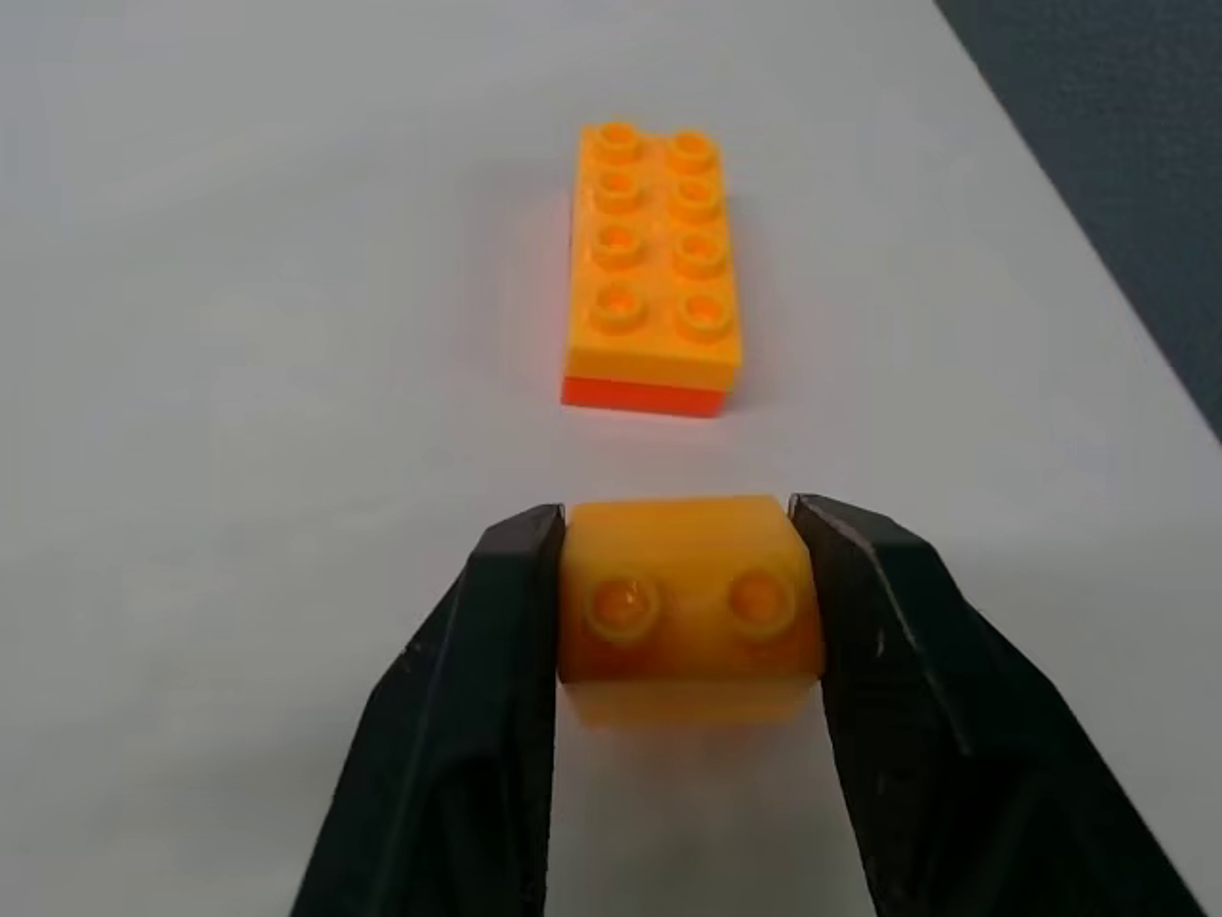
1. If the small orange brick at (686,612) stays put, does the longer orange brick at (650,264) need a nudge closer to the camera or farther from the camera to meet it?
closer
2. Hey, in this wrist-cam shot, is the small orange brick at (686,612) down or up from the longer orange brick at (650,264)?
down
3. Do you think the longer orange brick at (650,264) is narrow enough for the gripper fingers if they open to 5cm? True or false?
true
